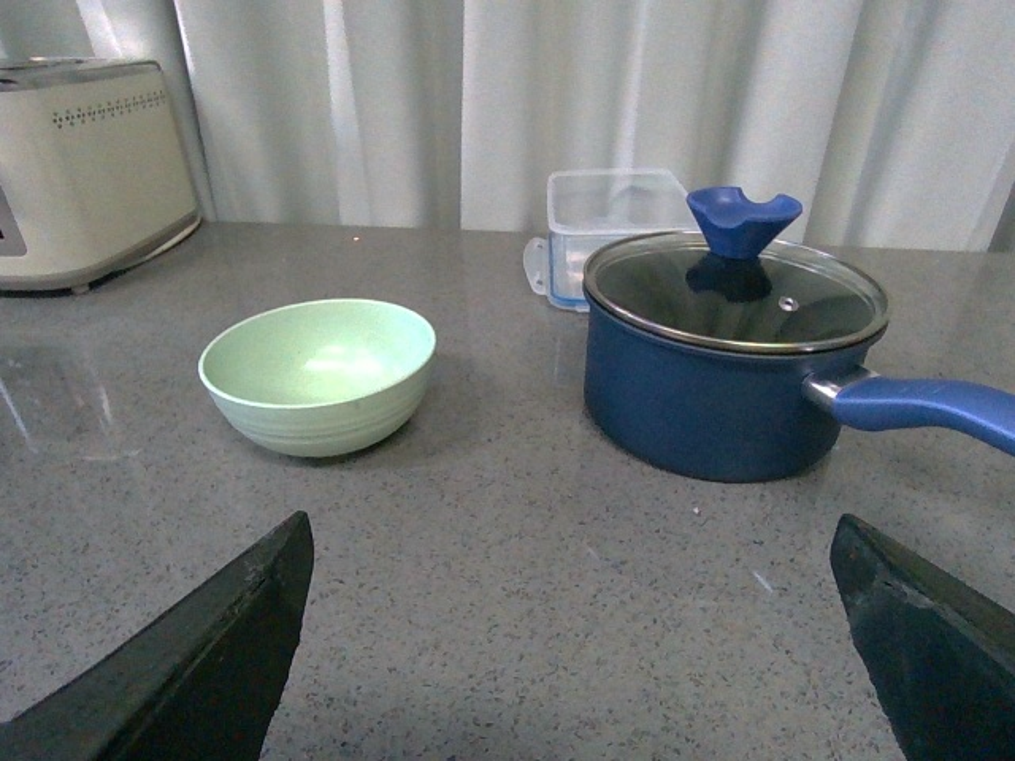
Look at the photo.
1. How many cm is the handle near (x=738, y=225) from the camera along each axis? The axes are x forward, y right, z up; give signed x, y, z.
32.2, 11.8, 8.3
